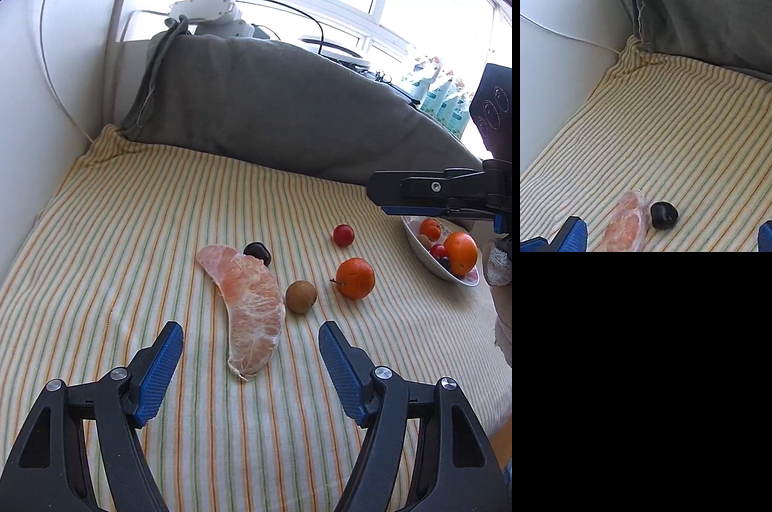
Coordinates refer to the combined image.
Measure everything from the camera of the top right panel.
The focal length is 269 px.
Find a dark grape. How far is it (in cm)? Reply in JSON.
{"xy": [663, 215], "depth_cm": 22.5}
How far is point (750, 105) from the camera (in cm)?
27.8
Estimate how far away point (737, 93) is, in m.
0.292
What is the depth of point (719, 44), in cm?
32.2
